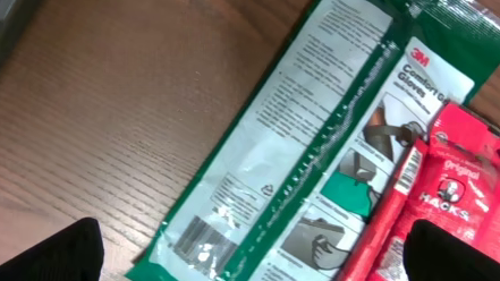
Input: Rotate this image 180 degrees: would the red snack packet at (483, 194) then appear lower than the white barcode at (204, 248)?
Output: yes
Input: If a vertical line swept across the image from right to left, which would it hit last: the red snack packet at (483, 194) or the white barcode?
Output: the white barcode
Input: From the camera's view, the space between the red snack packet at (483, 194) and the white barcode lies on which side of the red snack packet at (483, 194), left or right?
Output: left
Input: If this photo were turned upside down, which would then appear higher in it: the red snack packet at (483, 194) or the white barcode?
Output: the white barcode
